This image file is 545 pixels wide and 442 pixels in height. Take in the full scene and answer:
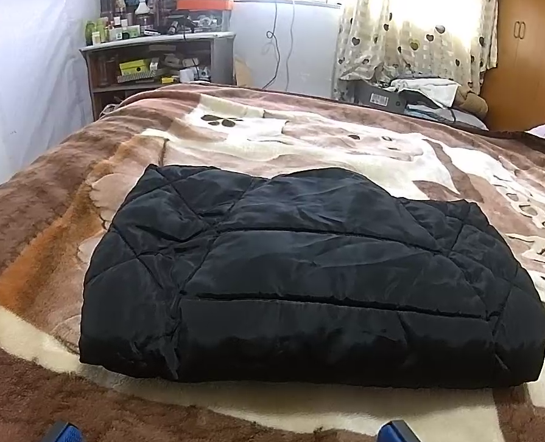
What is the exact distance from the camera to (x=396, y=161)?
0.88 metres

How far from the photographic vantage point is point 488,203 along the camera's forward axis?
0.77 metres

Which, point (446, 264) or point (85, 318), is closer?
point (85, 318)

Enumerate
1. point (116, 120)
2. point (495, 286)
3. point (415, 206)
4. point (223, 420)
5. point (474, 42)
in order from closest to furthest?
1. point (223, 420)
2. point (495, 286)
3. point (415, 206)
4. point (116, 120)
5. point (474, 42)

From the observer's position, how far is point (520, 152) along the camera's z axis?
1.24 m

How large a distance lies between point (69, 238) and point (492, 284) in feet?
1.73

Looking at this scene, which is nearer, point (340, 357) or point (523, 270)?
point (340, 357)

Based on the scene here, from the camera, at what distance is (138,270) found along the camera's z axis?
0.32 m

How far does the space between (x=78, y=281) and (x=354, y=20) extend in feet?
6.47

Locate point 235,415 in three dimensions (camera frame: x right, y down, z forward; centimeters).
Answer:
(-3.0, 16.2, 28.2)

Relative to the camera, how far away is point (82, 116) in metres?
1.83

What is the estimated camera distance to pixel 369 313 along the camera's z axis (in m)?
0.30

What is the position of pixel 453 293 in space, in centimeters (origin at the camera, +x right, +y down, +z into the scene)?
(17.2, 5.8, 32.0)

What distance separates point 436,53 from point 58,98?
2051 mm

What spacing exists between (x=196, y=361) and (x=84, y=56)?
2.02 metres

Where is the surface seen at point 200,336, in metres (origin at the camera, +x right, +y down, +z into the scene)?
(-0.058, 0.092, 0.286)

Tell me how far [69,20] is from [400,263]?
6.630 ft

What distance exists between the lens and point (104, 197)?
0.56 metres

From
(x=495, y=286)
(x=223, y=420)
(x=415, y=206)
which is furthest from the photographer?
(x=415, y=206)

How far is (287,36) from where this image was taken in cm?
202.9

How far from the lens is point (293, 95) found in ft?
4.57

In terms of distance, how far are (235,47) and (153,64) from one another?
514 millimetres

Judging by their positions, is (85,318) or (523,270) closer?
(85,318)
